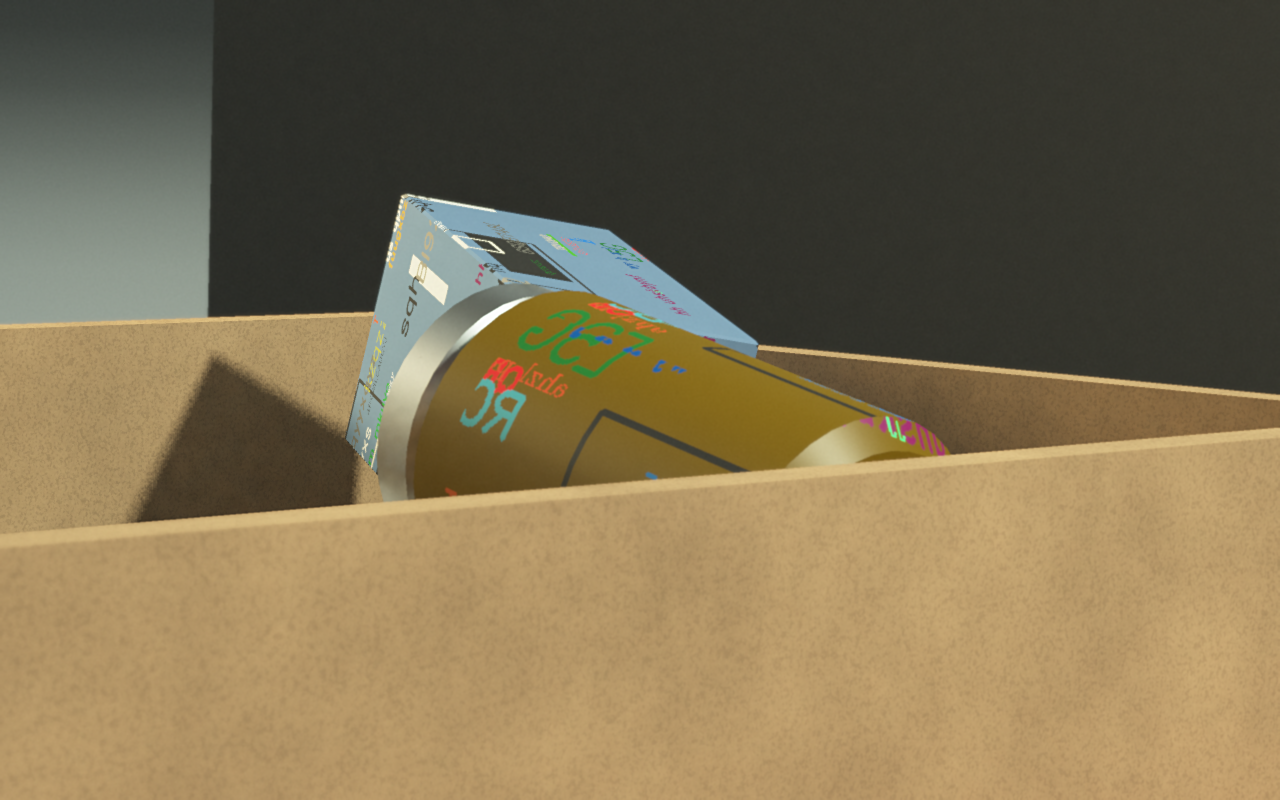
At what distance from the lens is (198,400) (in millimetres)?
1118

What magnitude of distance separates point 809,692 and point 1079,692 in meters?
0.089

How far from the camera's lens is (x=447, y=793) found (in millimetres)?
667

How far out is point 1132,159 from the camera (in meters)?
4.950

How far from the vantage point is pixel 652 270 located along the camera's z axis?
1046 millimetres

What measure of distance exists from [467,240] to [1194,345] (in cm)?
394.2

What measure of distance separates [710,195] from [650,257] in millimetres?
158

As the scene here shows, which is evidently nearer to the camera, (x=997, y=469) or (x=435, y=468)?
(x=997, y=469)

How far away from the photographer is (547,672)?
682 mm

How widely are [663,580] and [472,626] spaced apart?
0.163ft

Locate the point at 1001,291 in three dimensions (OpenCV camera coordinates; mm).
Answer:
(494, -148, 5123)

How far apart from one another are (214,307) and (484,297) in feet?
18.232

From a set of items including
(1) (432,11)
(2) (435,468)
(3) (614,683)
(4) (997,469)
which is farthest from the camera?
(1) (432,11)

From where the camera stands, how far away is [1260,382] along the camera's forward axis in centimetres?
481.3

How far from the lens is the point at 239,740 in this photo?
2.067ft

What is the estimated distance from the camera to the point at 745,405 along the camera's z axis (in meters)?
0.818

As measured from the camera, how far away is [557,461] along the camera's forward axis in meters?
0.834

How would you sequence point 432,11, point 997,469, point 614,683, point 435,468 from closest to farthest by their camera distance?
point 614,683, point 997,469, point 435,468, point 432,11

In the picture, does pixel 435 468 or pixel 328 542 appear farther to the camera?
pixel 435 468

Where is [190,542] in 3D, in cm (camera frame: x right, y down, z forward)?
(-7.4, 2.4, 61.9)

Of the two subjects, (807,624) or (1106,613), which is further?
(1106,613)

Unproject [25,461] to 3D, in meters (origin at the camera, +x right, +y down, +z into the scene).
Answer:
(-0.176, 0.018, 1.073)

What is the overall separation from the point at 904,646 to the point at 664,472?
0.082 metres
